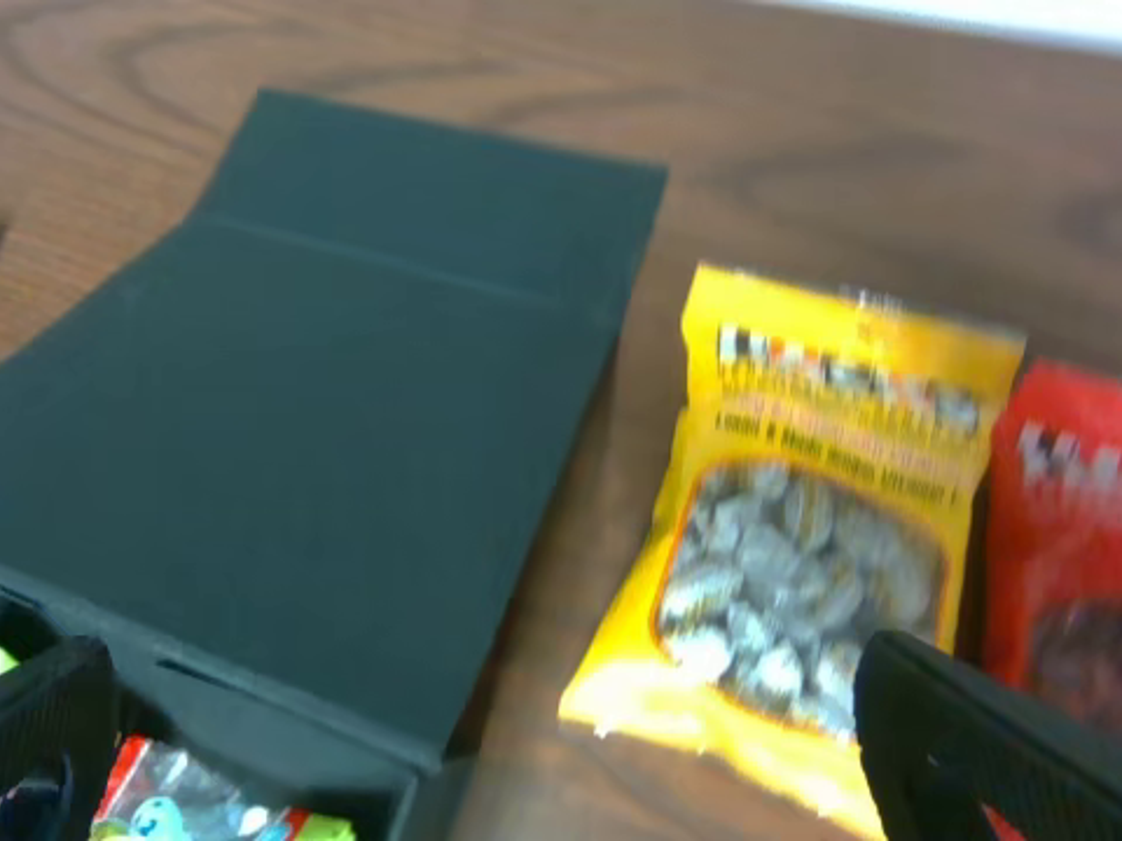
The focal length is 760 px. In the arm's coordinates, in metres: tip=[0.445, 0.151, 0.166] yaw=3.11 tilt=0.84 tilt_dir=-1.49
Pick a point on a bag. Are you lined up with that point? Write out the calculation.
Bag: pixel (847, 388)
Where the gripper would land if lowered vertically: (544, 723)
Error right in the picture ~ 0.106 m
Error up in the picture ~ 0.103 m
Picture right, in the arm's axes = (cos(yaw), sin(yaw)) = (cos(3.11), sin(3.11)) = (-1.000, 0.032)
Picture up, in the arm's axes = (-sin(yaw), cos(yaw)) = (-0.032, -1.000)
Move = error right * picture right + error up * picture up = 0.106 * (-1.000, 0.032) + 0.103 * (-0.032, -1.000) = (-0.109, -0.100) m
Goal = tip + move = (0.445, 0.151) + (-0.109, -0.100) = (0.336, 0.051) m
Length of the move = sqrt((-0.109)**2 + (-0.100)**2) = 0.148 m
Lined up (within 0.02 m)? 0.148 >= 0.02, so no
